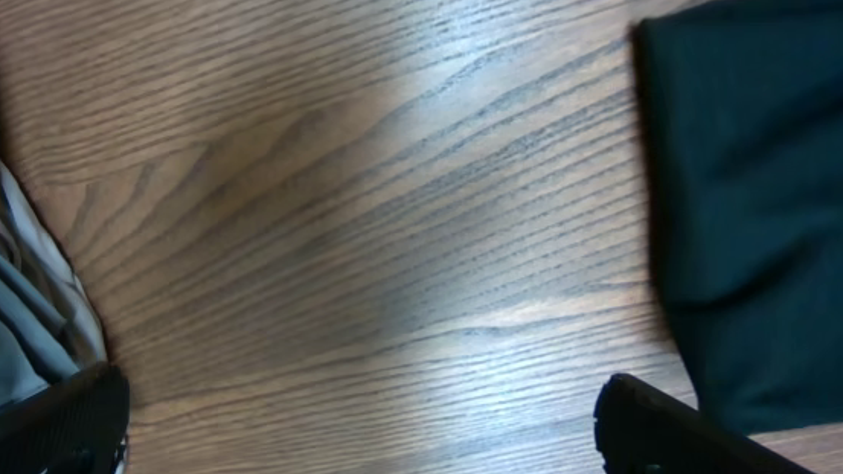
Q: you need to point at the black fabric located at <746, 60> - up or down in your camera picture?
A: up
Q: How far is the black fabric located at <746, 60> laterally from where the fingertips are? Answer in cm. No need to be exact.
A: right 16 cm
Q: Teleop check — nudging the hand 11 cm forward, would it still be short of the black fabric located at <746, 60>?
A: yes
